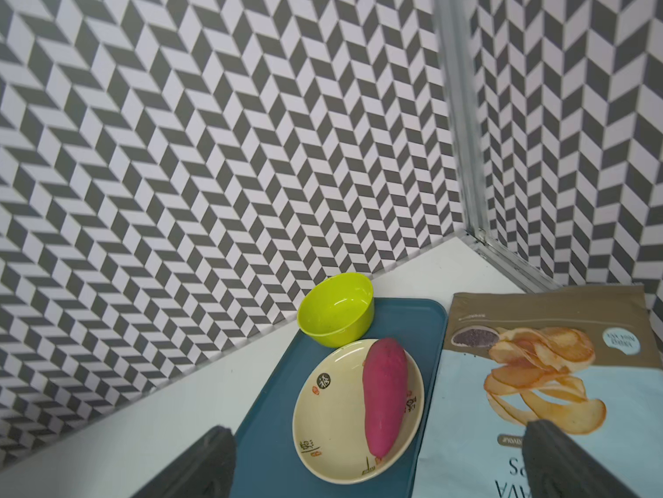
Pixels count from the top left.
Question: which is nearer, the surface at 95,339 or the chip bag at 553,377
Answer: the chip bag at 553,377

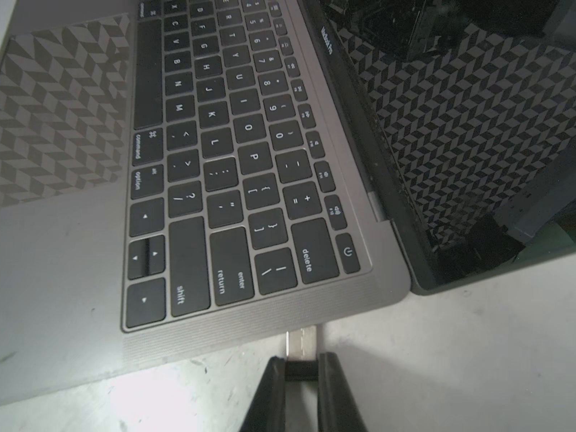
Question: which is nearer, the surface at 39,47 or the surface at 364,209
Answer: the surface at 364,209

